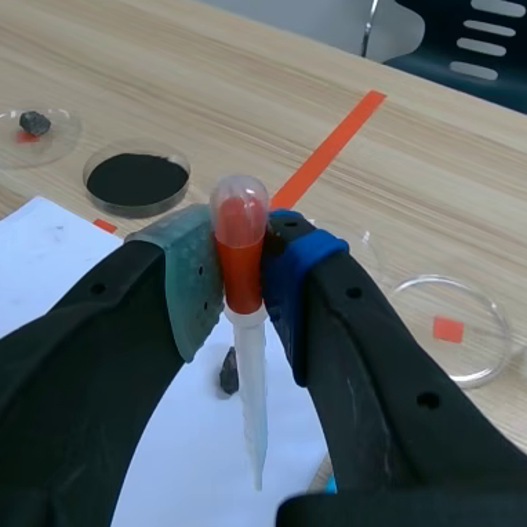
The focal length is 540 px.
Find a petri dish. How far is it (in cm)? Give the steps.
Position in the image: (454, 322)
Endpoints: (414, 278), (501, 370)
Size in the image = √((501 − 414)² + (370 − 278)²) = 127 px
Physical size ≈ 9.1 cm
Depth = focal length × physical size ÷ size in the image = 540 × 9.1 ÷ 127 = 38.7 cm
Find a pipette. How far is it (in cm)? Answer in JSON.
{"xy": [239, 199], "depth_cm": 10.8}
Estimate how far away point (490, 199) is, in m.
0.499
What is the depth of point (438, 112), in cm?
59.2
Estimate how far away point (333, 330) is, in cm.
8.4
